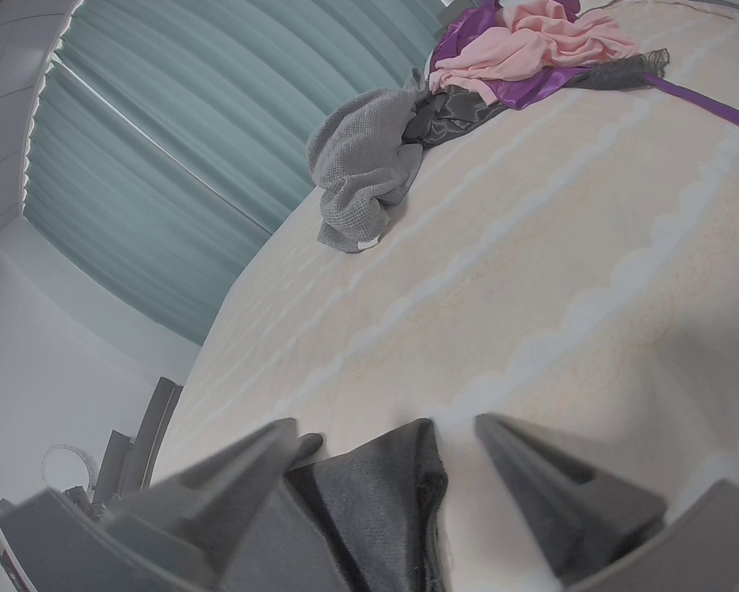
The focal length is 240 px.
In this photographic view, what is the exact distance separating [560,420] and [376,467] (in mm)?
80

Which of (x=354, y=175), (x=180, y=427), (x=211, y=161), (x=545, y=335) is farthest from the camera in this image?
(x=211, y=161)

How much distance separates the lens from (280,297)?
0.38 m

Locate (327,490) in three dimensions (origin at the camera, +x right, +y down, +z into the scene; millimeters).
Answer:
(-23, 100, 104)

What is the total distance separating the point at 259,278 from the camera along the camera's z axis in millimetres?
644

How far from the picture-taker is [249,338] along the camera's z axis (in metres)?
0.40

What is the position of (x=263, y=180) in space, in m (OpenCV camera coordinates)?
(-0.630, -0.676, 1.286)

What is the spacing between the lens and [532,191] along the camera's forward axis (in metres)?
0.13

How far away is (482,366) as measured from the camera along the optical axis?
0.10 m

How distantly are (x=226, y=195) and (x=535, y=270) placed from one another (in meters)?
1.69

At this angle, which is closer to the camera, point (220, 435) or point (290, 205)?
point (220, 435)

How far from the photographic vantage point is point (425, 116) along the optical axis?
287 millimetres

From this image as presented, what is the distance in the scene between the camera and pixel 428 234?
0.616ft

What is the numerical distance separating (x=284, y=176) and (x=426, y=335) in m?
1.44

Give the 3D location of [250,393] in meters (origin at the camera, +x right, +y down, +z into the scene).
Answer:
(-0.148, 0.119, 0.270)

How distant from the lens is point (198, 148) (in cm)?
113.4

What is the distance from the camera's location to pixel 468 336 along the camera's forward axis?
11.4cm

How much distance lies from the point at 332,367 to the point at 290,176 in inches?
54.77

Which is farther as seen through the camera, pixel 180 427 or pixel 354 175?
pixel 180 427

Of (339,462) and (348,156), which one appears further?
(348,156)

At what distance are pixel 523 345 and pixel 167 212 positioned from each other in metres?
2.10

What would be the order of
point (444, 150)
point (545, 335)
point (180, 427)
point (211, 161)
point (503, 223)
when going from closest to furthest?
1. point (545, 335)
2. point (503, 223)
3. point (444, 150)
4. point (180, 427)
5. point (211, 161)

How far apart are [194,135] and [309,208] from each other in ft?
3.79
